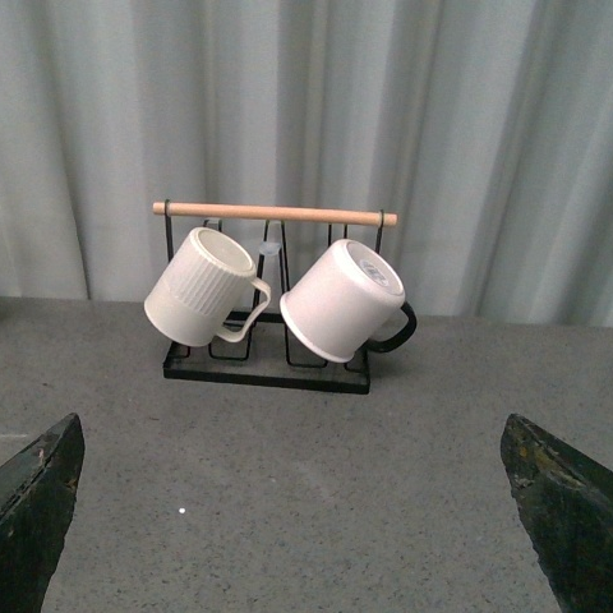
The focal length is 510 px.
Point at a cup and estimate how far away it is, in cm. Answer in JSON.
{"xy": [190, 303], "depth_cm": 48.8}
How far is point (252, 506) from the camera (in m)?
0.42
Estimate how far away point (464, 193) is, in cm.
60.9
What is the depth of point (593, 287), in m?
0.67
